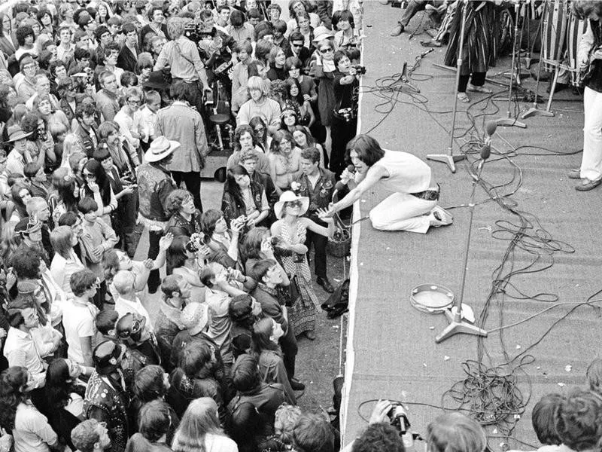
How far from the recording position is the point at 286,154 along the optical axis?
6.70m

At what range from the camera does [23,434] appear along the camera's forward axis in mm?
4125

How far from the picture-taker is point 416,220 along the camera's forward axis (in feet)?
18.7

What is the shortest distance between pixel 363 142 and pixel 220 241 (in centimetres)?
133

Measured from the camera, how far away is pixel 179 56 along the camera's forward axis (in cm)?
845

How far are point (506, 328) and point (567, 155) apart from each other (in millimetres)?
2606

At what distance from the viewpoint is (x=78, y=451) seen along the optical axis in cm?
415

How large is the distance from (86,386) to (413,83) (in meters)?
5.40

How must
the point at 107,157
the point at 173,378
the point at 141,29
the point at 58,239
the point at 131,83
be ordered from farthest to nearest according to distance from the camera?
the point at 141,29 → the point at 131,83 → the point at 107,157 → the point at 58,239 → the point at 173,378

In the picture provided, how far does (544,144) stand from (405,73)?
2136 millimetres

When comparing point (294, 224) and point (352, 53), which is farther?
point (352, 53)

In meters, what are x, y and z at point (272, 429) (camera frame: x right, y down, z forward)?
(-0.16, 1.13, 4.08)

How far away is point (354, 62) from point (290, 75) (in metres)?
0.90

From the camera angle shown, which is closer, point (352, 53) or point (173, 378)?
point (173, 378)

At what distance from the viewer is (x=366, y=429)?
3160mm

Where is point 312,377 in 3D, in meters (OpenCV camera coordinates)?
(0.09, 1.22, 5.94)

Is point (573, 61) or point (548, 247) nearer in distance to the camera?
point (548, 247)

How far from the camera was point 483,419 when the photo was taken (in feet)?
13.2

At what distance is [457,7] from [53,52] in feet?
15.6

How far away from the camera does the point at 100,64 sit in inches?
339

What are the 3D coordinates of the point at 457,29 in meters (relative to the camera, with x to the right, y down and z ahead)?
(1.70, -2.14, 7.96)

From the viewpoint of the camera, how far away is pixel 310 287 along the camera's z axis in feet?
19.8

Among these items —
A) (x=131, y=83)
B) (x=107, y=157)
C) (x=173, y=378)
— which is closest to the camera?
(x=173, y=378)
